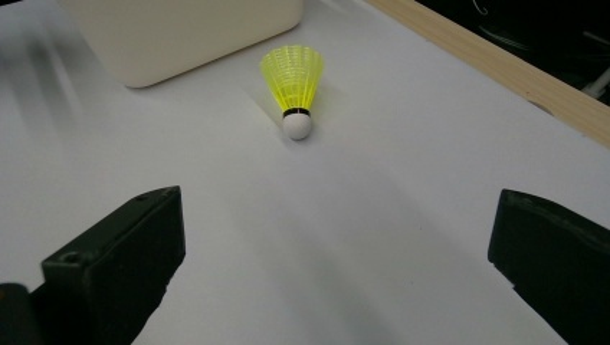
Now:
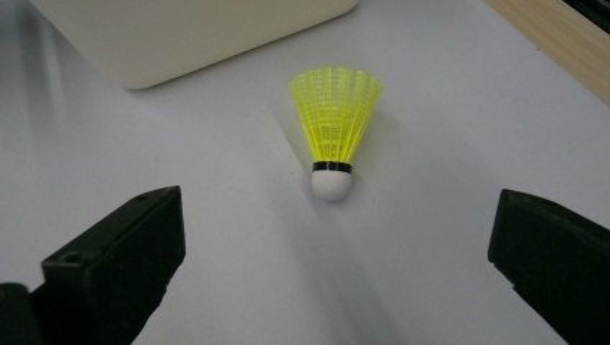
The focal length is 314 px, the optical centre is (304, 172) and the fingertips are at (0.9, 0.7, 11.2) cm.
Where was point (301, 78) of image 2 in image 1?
[267, 57]
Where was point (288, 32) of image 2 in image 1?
[253, 41]
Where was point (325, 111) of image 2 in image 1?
[287, 75]
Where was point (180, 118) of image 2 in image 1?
[177, 105]
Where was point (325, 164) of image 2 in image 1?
[290, 111]
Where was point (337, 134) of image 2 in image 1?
[296, 90]
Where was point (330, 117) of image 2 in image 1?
[290, 78]
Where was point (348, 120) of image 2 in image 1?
[303, 79]
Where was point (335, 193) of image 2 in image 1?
[300, 128]
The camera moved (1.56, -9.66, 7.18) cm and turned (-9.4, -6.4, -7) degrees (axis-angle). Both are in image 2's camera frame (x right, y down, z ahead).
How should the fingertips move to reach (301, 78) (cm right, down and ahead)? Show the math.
Match in image 1: (267, 57)
Lens distortion: small
Without the rotation = (267, 57) rotated by (9.4, 6.4, 7) degrees = (319, -7)
Shift in y = -7 - 78 = -85 px
Pixels from centre = -7 - 172 = -179 px
Depth = (focal length * move down - pixels from centre * move ahead) / shift = (314 * (-9.66) - (-179) * 7.18) / (-85) = (-3033.24 - (-1285.22)) / (-85) = -1748.02 / (-85) = 20.6 cm
Right of the camera = (x - centre x) * depth / focal length = (301 - 304) * 20.6 / 314 = -0.2 cm
Down from the camera = (y - centre y) * depth / focal length = (78 - 172) * 20.6 / 314 = -6.2 cm
Offset = (right, down, depth) - fingertips = (-0.2, -6.2, 20.6) - (0.9, 0.7, 11.2) = (-1.1, -6.9, 9.4) cm
Between the fingers? no
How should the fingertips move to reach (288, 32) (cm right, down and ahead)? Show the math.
Match in image 1: (253, 41)
Lens distortion: small
Without the rotation = (253, 41) rotated by (9.4, 6.4, 7) degrees = (306, -26)
Shift in y = -26 - 32 = -58 px
Pixels from centre = -26 - 172 = -198 px
Depth = (focal length * move down - pixels from centre * move ahead) / shift = (314 * (-9.66) - (-198) * 7.18) / (-58) = (-3033.24 - (-1421.64)) / (-58) = -1611.6 / (-58) = 27.8 cm
Right of the camera = (x - centre x) * depth / focal length = (288 - 304) * 27.8 / 314 = -1.4 cm
Down from the camera = (y - centre y) * depth / focal length = (32 - 172) * 27.8 / 314 = -12.4 cm
Offset = (right, down, depth) - fingertips = (-1.4, -12.4, 27.8) - (0.9, 0.7, 11.2) = (-2.3, -13.1, 16.6) cm
Between the fingers? no
